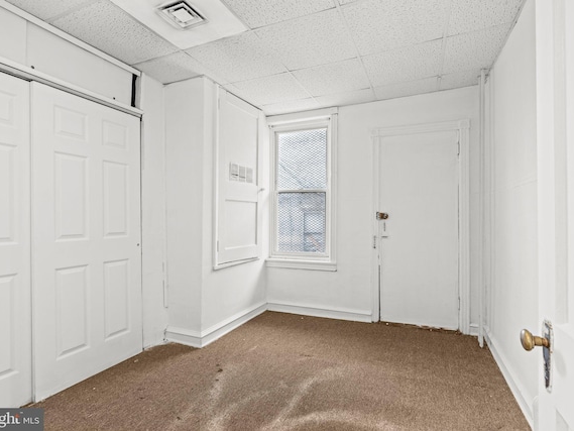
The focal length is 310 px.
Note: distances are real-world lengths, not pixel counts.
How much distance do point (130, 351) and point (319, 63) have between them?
3.02m

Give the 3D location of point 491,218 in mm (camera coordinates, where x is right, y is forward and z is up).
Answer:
(1826, 2741, -26)

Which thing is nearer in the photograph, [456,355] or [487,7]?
[487,7]

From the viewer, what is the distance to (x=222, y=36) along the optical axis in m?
2.35

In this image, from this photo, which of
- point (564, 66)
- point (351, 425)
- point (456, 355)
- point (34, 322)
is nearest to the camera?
point (564, 66)

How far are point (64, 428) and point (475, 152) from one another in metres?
3.96

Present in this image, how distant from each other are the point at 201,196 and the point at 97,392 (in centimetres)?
169

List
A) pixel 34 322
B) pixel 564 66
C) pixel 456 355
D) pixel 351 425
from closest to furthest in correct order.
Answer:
pixel 564 66
pixel 351 425
pixel 34 322
pixel 456 355

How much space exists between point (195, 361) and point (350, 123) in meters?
3.01

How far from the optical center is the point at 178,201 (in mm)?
3113

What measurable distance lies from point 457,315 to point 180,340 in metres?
2.85

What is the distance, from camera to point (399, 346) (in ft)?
9.56

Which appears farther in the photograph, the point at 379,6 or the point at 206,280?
the point at 206,280

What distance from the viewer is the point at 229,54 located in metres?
2.61

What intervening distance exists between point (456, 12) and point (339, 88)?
53.8 inches

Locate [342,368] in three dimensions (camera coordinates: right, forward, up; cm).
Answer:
(45, 251, -123)

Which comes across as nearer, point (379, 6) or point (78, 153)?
point (379, 6)

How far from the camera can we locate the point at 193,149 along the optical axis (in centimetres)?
305

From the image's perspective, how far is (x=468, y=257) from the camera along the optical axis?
3231mm

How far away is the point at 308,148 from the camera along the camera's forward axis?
4.09 meters

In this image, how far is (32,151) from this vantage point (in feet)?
6.99

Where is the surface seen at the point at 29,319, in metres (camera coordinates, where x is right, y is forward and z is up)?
(-1.69, 2.12, -0.68)

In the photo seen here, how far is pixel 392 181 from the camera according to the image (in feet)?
11.7
